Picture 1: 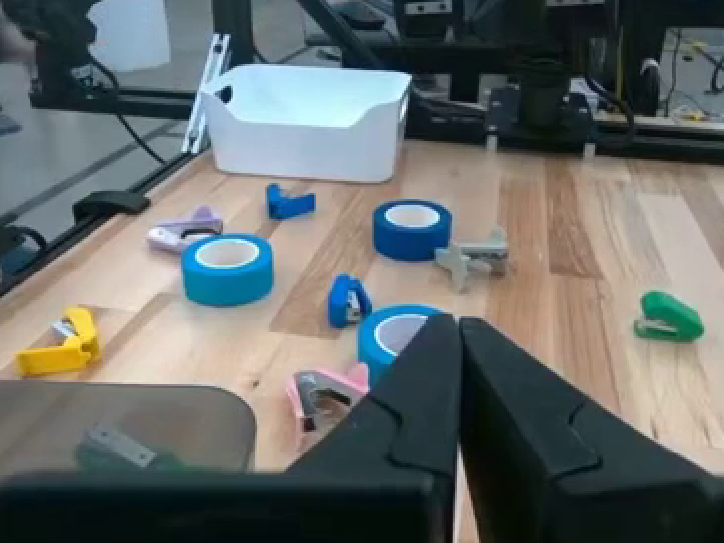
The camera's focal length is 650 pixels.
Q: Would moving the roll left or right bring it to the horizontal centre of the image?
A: right
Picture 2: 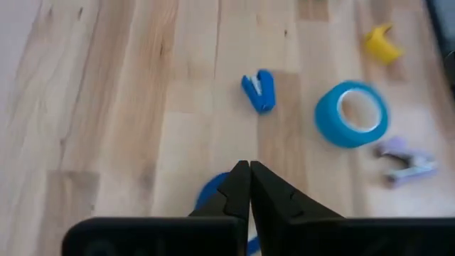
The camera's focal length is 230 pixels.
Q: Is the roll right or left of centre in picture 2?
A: right
